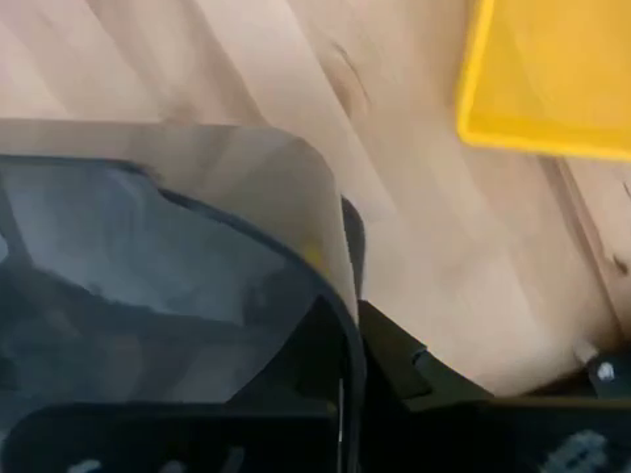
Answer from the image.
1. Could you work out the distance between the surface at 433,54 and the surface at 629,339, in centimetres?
23.5 centimetres
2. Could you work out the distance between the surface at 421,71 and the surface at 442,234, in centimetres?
9.8 centimetres
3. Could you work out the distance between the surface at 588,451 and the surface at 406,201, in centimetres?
23.2 centimetres
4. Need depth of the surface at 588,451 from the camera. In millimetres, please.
35 millimetres
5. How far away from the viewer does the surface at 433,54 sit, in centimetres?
23.4 centimetres
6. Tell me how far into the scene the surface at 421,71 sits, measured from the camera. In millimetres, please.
237 millimetres
